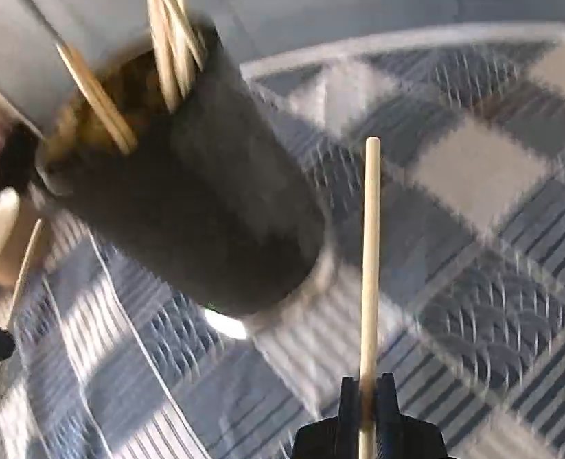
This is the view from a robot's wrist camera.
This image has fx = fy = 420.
[request] From where the camera sits, does the spot at pixel column 538, row 158 lie nearer than the spot at pixel column 38, row 429? (yes/no)
[reply] yes
[request] camera-to-spot at pixel column 108, row 455 minus camera-to-spot at pixel column 68, row 115, in mm?
[reply] 71 mm
[request] the depth at the spot at pixel column 237, row 240, in mm?
[reply] 206 mm
[request] How far off is the spot at pixel column 288, row 379 from whoever took this picture, in mm?
[reply] 254 mm
[request] How much distance separates the camera from the spot at pixel column 266, row 323, in mm?
[reply] 279 mm
